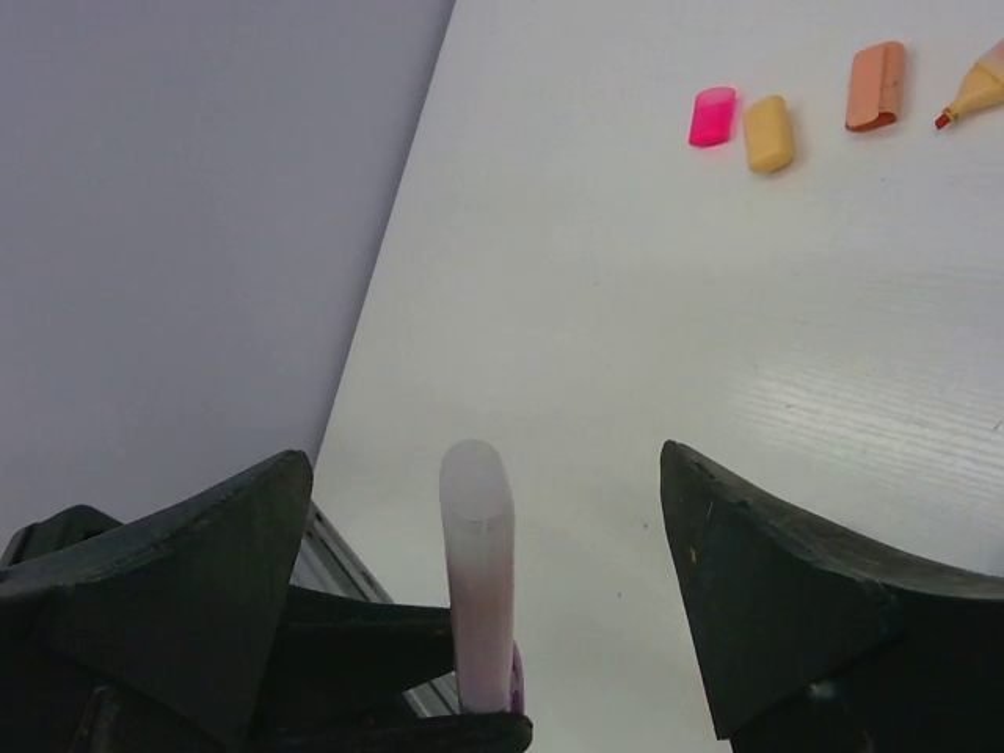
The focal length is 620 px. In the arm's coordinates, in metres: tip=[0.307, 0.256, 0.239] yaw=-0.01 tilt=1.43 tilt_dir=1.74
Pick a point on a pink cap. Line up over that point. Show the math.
Pink cap: pixel (712, 118)
Spot straight below the gripper: (873, 557)
Gap right in the picture ≈ -0.014 m
Gap up in the picture ≈ 0.265 m
Picture right, in the arm's axes = (cos(yaw), sin(yaw)) = (cos(-0.01), sin(-0.01)) = (1.000, -0.010)
Picture up, in the arm's axes = (-sin(yaw), cos(yaw)) = (0.010, 1.000)
Move = gap right × picture right + gap up × picture up = -0.014 × (1.000, -0.010) + 0.265 × (0.010, 1.000) = (-0.011, 0.265) m
Target = tip + move = (0.307, 0.256) + (-0.011, 0.265) = (0.296, 0.521) m
Length of the move = √((-0.011)² + 0.265²) = 0.265 m
Lined up already (within 0.02 m)? 0.265 ≥ 0.02, so no
